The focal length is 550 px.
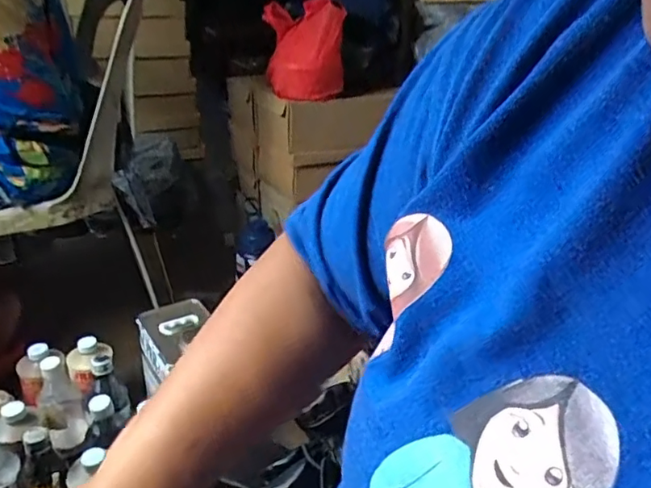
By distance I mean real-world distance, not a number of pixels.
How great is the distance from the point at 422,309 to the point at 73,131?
0.868 m

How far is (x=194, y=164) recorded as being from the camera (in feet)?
7.023

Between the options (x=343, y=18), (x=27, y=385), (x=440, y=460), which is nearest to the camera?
(x=440, y=460)

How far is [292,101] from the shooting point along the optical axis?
3.513 feet

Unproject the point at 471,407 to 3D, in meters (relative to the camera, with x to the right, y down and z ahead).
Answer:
(0.045, 0.050, 0.170)

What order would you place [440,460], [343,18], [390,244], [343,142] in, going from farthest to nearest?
[343,142], [343,18], [390,244], [440,460]

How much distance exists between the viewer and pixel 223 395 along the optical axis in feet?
1.055

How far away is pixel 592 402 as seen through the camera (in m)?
0.155

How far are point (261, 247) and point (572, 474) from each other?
3.320ft

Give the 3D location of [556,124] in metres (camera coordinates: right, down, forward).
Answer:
(0.078, -0.040, 0.186)

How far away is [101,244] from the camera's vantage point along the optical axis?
1473mm

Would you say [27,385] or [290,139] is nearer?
[27,385]

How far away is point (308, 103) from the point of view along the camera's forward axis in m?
1.086

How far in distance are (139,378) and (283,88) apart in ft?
2.088

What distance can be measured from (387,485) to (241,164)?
1298 mm

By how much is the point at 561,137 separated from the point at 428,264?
6.5cm

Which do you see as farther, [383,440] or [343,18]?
[343,18]

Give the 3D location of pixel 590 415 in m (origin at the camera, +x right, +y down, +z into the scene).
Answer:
(0.074, 0.048, 0.154)

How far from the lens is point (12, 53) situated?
30.54 inches

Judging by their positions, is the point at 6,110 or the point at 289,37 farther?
the point at 289,37

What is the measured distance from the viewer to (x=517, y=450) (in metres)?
0.157

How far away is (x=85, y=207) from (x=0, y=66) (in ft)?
0.800

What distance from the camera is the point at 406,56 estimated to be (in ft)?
4.100
